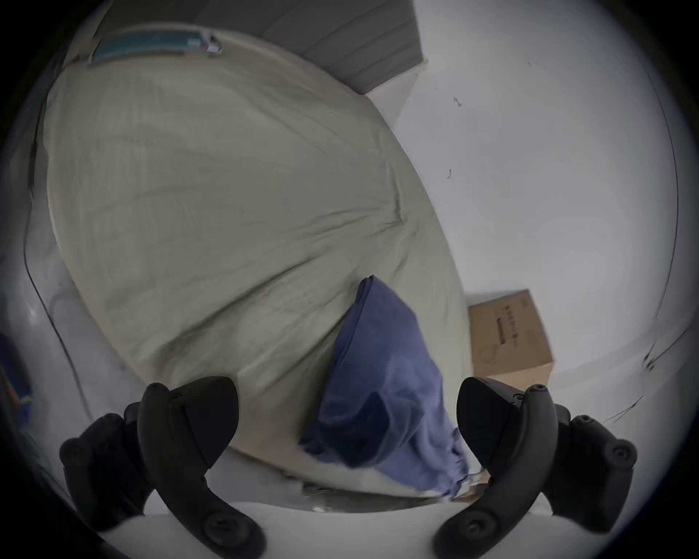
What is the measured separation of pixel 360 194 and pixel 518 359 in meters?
1.190

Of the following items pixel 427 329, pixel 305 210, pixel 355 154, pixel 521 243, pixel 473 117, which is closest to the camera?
pixel 305 210

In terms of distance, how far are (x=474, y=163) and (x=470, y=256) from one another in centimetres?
56.9

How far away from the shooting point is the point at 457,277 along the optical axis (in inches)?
41.09

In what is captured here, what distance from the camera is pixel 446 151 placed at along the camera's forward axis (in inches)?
33.63

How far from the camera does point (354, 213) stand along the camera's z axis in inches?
9.37

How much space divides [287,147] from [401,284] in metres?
0.235

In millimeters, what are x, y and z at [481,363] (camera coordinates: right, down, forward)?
(744, 471, 958)

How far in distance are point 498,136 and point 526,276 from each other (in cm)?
91.4

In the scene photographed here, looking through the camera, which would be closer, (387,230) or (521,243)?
(387,230)

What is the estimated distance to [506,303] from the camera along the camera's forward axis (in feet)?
3.817

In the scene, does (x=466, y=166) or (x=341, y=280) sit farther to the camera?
(x=466, y=166)

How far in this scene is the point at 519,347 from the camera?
873mm

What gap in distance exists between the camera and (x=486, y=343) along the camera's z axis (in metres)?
1.036

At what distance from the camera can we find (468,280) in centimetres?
125.3

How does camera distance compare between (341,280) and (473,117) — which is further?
(473,117)

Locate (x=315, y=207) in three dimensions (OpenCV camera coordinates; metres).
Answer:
(-0.032, -0.067, 0.181)

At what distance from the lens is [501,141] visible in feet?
2.305

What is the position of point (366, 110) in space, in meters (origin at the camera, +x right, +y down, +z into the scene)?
(0.058, -0.594, 0.561)

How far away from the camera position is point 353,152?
302 mm

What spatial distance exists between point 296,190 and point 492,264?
136.3 centimetres

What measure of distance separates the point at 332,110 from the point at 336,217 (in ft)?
0.898

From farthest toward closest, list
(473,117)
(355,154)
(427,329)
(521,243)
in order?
(521,243) > (473,117) > (427,329) > (355,154)
